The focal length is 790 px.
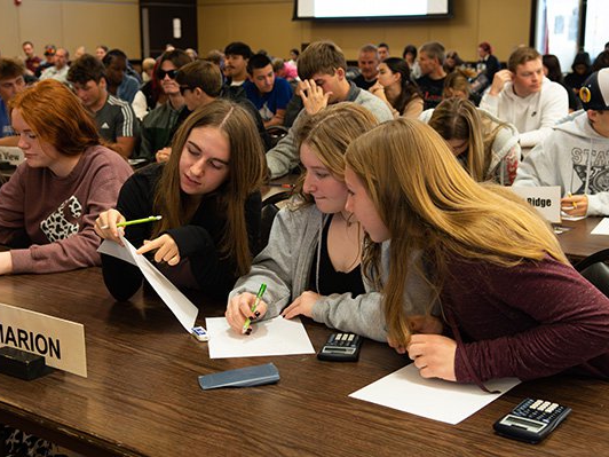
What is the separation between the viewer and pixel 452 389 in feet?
4.68

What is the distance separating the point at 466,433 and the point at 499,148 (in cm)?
244

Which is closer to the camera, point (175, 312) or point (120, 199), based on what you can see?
point (175, 312)

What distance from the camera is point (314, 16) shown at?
1509 centimetres

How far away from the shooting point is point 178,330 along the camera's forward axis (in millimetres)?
1773

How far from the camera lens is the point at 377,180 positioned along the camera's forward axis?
144 cm

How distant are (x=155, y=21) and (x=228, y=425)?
15.4 meters

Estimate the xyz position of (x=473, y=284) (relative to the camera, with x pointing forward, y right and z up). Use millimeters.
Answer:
(1417, 304, -101)

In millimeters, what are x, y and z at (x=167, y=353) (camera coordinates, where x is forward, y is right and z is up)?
(1628, -284, -259)

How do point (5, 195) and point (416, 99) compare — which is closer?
point (5, 195)

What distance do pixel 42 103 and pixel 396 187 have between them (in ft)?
4.70

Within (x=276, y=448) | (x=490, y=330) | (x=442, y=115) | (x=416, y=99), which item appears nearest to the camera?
(x=276, y=448)

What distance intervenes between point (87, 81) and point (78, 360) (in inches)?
152

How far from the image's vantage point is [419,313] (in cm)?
157

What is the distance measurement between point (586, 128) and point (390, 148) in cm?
211

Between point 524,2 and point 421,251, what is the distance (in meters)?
12.4

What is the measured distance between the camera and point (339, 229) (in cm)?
200

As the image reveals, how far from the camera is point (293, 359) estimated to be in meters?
1.59

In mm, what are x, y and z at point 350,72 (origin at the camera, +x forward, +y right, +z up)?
(9861, 581, 1953)

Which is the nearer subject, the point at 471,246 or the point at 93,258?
the point at 471,246

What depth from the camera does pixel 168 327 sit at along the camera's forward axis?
5.90ft

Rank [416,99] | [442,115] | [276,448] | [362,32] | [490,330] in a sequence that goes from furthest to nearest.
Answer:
[362,32], [416,99], [442,115], [490,330], [276,448]

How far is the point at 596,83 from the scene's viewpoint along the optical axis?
9.74 feet
